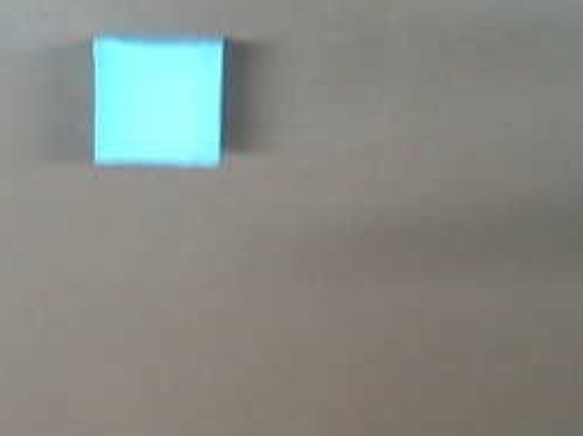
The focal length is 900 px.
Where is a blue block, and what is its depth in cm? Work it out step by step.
Position in the image: (156, 86)
Opposite edges: (97, 100), (222, 103)
Size in the image = sqrt((222 - 97)^2 + (103 - 100)^2) = 125 px
Physical size ≈ 6.0 cm
Distance = focal length * physical size / size in the image = 900 * 6.0 / 125 = 43.2 cm
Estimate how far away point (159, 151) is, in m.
0.44
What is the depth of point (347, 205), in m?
0.51
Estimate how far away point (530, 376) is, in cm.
54.3
